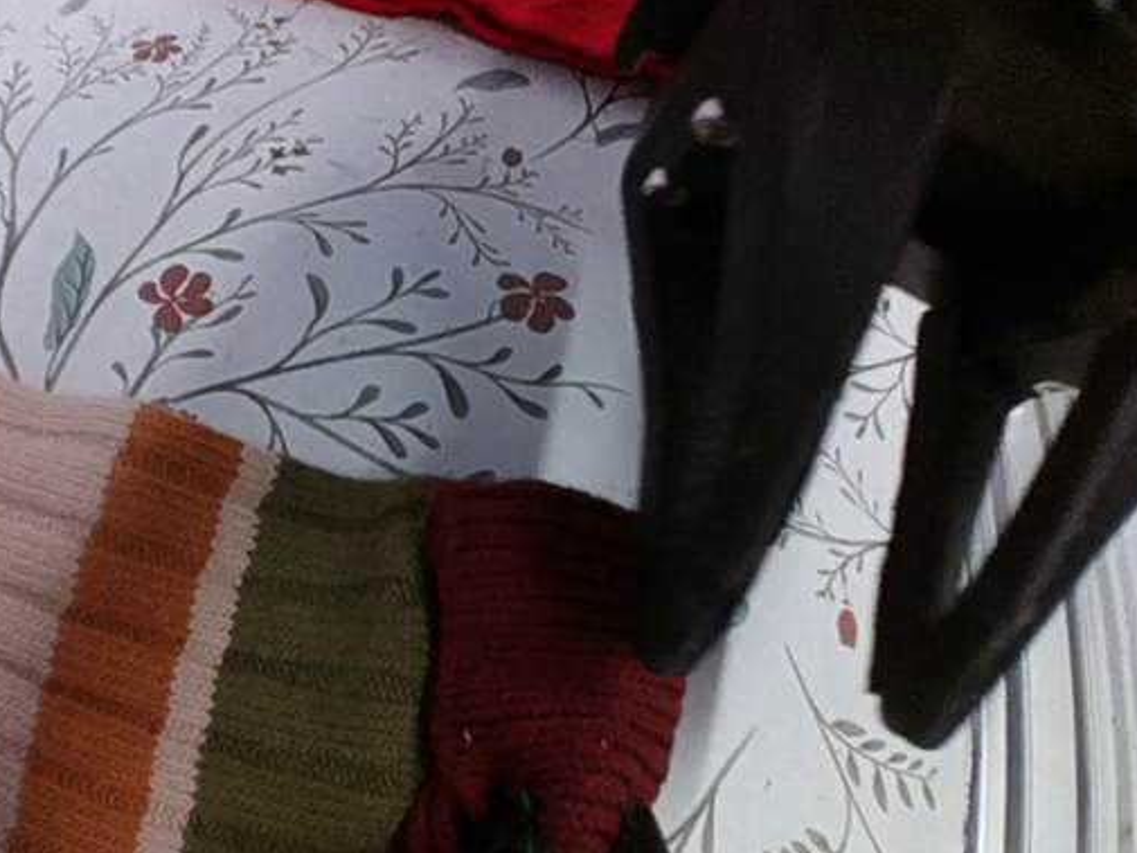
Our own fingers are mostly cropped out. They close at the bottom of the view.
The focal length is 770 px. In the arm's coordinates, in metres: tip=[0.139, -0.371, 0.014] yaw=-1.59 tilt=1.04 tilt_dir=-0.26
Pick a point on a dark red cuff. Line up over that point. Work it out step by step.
Dark red cuff: at (550, 710)
Where the gripper would land: (579, 839)
Gap right in the picture ≈ -0.008 m
Gap up in the picture ≈ 0.015 m
Picture right, in the arm's axes = (cos(yaw), sin(yaw)) = (cos(-1.59), sin(-1.59)) = (-0.019, -1.000)
Picture up, in the arm's axes = (-sin(yaw), cos(yaw)) = (1.000, -0.019)
Move = gap right × picture right + gap up × picture up = -0.008 × (-0.019, -1.000) + 0.015 × (1.000, -0.019) = (0.015, 0.008) m
Goal = tip + move = (0.139, -0.371) + (0.015, 0.008) = (0.154, -0.363) m
Distance to move = √(0.015² + 0.008²) = 0.017 m
Lined up already (within 0.02 m)? 0.017 < 0.02, so yes
